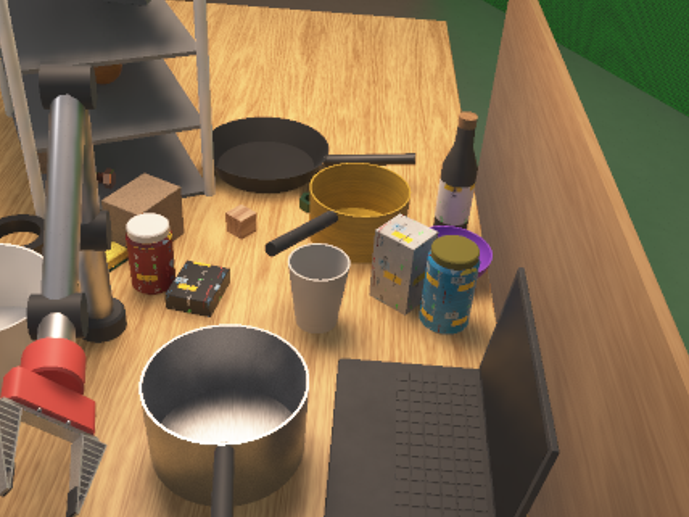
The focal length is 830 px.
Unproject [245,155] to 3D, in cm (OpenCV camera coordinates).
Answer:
(-19.4, -20.1, 162.7)

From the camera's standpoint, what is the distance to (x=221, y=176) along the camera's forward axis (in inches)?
60.50

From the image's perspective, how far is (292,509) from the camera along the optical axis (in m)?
0.977

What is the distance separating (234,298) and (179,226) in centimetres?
19.1

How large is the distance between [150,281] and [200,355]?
0.228 metres

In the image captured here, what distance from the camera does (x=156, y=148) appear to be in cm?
162.0

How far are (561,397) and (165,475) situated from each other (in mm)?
769

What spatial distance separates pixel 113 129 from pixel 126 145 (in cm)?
22.7

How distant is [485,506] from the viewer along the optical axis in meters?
0.980

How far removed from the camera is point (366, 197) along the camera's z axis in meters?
1.486

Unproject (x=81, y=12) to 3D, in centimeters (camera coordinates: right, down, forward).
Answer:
(-45.5, -42.5, 145.0)

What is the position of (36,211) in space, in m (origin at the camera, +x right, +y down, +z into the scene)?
(-0.513, -0.077, 1.390)

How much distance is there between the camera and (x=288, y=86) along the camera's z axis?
1.896m

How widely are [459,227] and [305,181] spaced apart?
319mm

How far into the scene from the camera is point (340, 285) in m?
1.179

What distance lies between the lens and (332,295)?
1180 millimetres

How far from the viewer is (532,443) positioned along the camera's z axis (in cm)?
88.0
